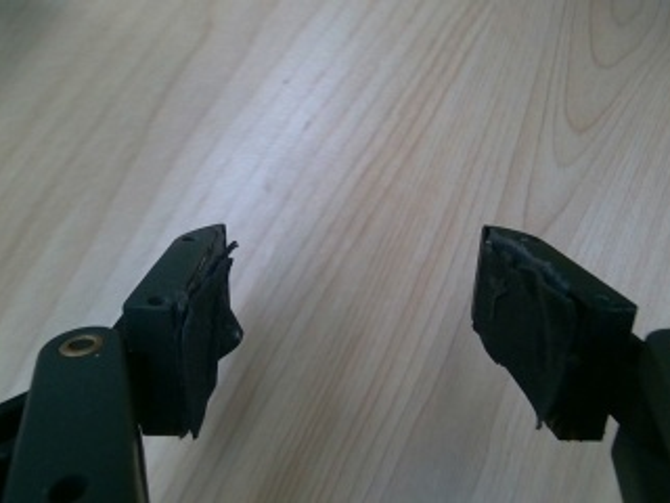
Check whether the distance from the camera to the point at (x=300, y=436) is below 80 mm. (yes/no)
No.
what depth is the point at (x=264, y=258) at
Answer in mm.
137 mm.
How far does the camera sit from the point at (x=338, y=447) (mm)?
127 mm.
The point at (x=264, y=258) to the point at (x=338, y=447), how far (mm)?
58 mm.
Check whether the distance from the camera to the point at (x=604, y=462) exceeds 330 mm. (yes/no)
No.
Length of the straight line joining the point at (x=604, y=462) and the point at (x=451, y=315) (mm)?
59 mm.
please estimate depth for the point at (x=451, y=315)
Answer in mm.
140 mm.
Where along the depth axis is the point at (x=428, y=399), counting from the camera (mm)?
133 mm.
